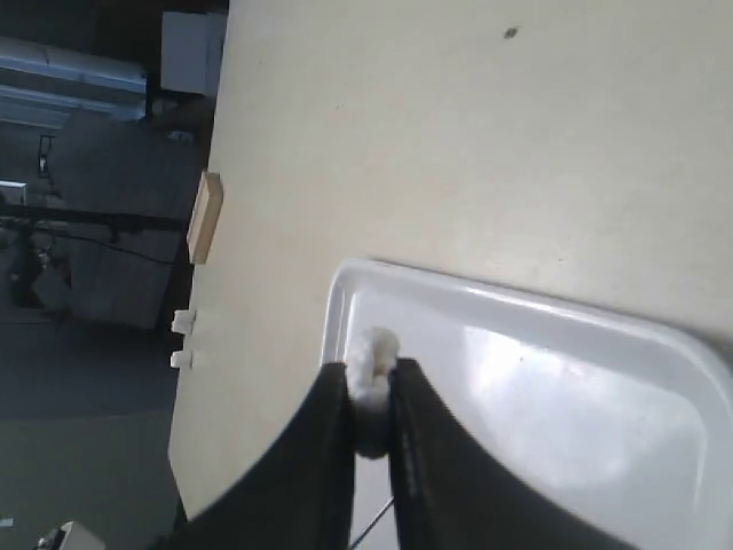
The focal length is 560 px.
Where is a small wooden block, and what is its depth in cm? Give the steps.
Position in the image: (207, 206)
Opposite edges: (193, 262), (215, 173)
Apparent size = sqrt((215 - 193)^2 + (262 - 173)^2) = 92 px
True size: about 12.1 cm
Depth = focal length * true size / apparent size = 560 * 12.1 / 92 = 73.7 cm
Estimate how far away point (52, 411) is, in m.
1.396
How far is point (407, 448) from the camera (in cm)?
8.5
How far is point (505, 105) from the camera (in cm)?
24.6
